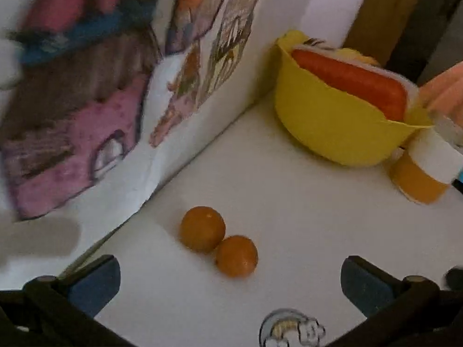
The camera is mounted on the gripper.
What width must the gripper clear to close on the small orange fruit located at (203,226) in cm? 3.1 centimeters.
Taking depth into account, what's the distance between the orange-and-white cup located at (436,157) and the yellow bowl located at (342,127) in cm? 13.9 centimeters.
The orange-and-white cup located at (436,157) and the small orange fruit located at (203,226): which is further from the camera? The orange-and-white cup.
